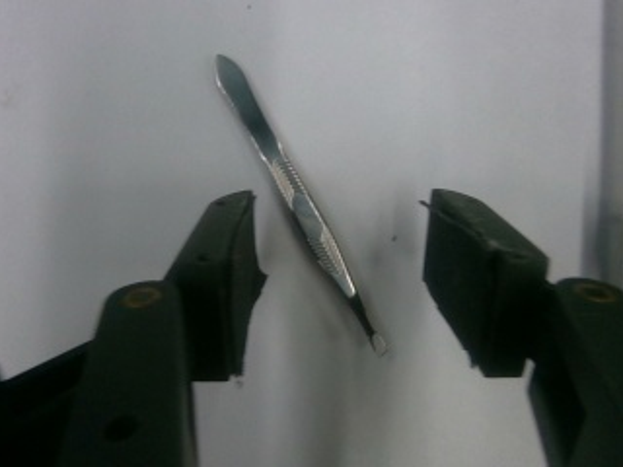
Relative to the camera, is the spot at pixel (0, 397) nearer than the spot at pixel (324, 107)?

yep

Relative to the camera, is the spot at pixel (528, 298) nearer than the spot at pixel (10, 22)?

yep

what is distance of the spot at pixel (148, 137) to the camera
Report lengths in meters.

0.112 m

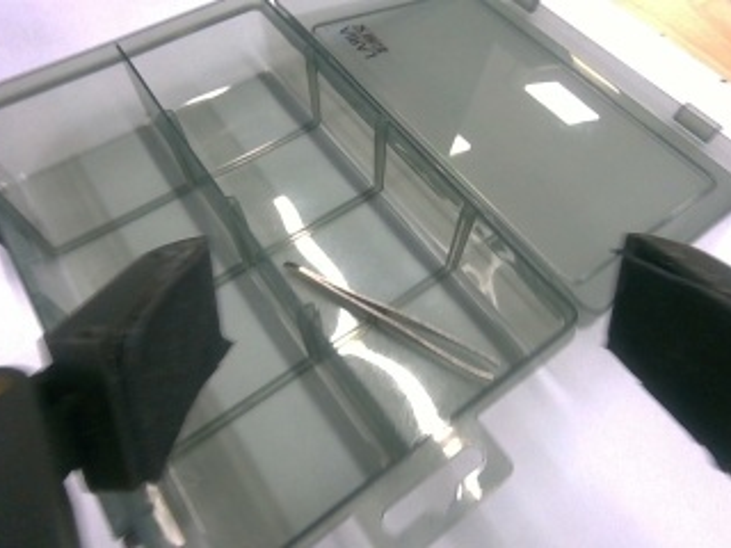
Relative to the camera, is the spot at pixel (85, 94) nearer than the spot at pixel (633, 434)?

nope

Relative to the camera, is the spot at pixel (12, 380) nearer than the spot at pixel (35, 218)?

yep

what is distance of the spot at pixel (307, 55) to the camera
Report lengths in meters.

0.217 m

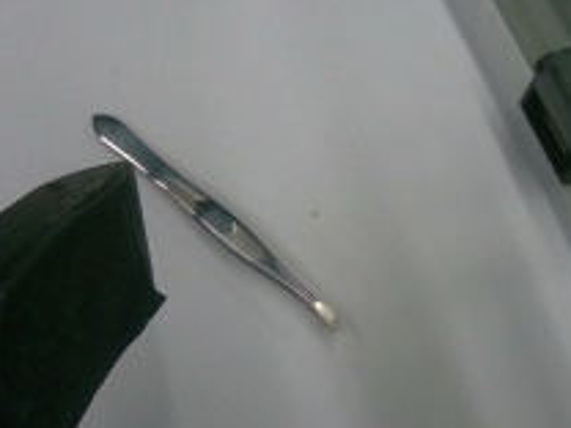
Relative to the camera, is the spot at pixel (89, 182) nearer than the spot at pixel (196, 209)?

yep

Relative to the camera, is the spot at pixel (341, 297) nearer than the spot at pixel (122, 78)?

yep

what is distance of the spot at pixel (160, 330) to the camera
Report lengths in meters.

0.154 m

